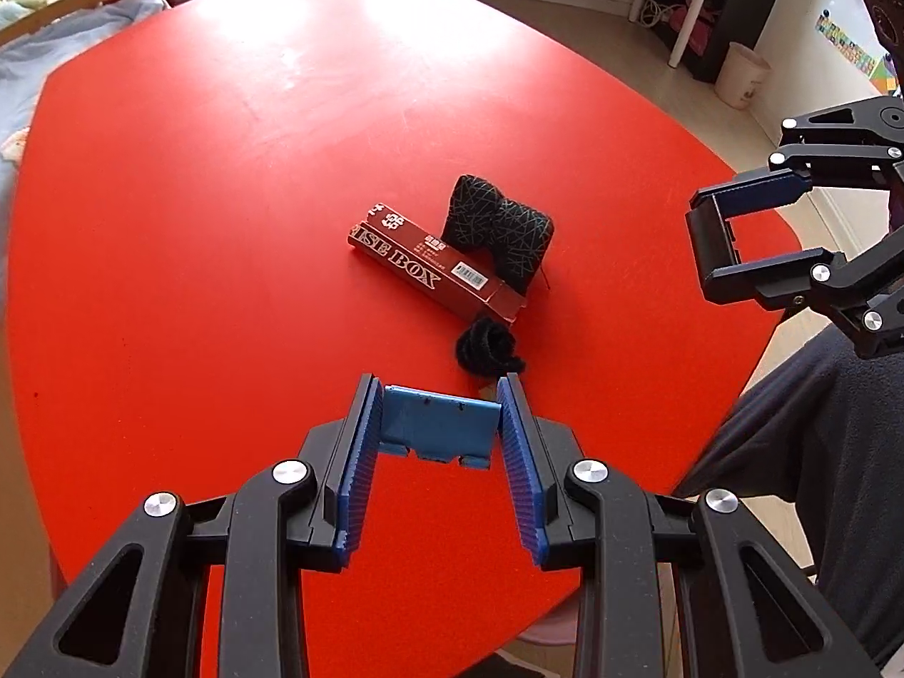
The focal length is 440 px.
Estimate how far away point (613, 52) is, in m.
1.482
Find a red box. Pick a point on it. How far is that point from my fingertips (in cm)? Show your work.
Where the fingertips would meet: at (439, 396), depth ≈ 13.1 cm
Red box: at (385, 235), depth ≈ 21.7 cm
Forward = object depth − fingertip depth = 21.7 − 13.1 = 8.6 cm
Right of the fingertips ≈ -2.7 cm
Down from the fingertips ≈ -5.8 cm
Distance = √(forward² + right² + down²) = √(8.6² + (-2.7)² + (-5.8)²) = 10.7 cm
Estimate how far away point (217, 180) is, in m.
0.252
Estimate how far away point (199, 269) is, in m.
0.214
